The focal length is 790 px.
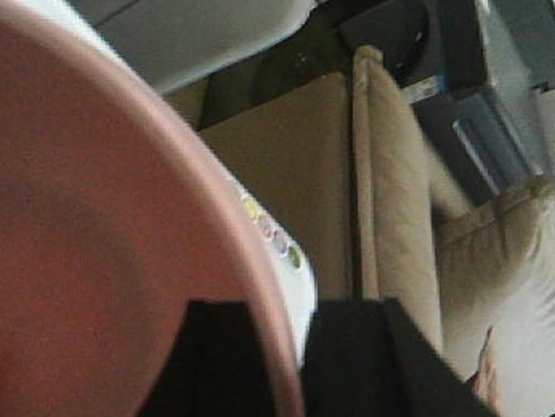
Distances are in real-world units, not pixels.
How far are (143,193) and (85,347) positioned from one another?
38 millimetres

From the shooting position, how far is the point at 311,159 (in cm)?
152.3

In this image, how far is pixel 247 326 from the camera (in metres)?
0.102

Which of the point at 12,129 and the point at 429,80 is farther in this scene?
the point at 429,80

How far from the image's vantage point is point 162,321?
0.150 metres

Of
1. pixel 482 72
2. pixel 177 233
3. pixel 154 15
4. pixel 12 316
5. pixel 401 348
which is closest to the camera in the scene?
pixel 401 348

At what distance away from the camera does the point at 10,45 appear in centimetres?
12.2

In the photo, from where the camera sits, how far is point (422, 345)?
0.315 feet

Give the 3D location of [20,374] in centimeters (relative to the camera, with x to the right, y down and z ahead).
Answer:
(-5.2, 3.3, 16.3)

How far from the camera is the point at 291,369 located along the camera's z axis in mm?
95

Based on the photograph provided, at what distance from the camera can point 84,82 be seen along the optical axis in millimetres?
122

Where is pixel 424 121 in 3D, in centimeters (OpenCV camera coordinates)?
(34.1, -20.3, 182.3)

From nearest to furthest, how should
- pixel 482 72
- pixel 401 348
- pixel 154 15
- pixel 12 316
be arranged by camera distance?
pixel 401 348
pixel 12 316
pixel 154 15
pixel 482 72

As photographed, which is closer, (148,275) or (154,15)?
(148,275)

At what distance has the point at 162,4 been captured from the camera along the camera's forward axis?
3.521ft

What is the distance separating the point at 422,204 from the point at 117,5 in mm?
686

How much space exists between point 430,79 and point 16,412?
1722mm

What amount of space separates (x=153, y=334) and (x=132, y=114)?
0.055 metres

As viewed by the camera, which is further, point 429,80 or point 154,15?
point 429,80

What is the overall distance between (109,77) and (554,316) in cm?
169.5

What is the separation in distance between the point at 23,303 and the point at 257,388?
8.5cm

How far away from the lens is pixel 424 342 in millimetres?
97

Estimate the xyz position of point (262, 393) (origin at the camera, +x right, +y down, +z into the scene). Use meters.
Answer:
(-0.002, 0.020, 0.090)
